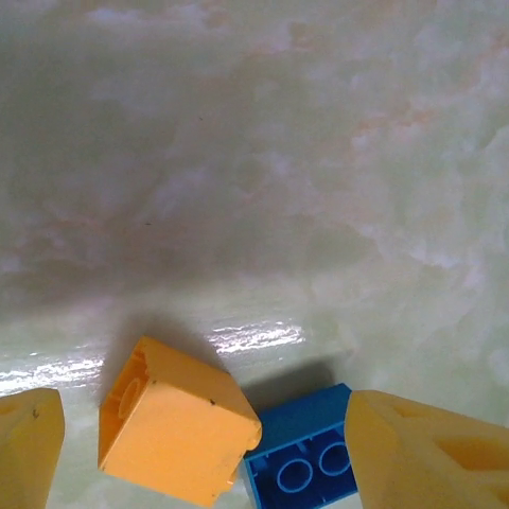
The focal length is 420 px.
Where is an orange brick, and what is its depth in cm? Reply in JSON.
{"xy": [178, 424], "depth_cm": 11.9}
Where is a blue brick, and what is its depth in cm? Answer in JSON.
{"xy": [304, 467], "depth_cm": 14.7}
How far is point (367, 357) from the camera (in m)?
0.167
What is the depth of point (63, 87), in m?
0.124
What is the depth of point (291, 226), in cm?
14.9
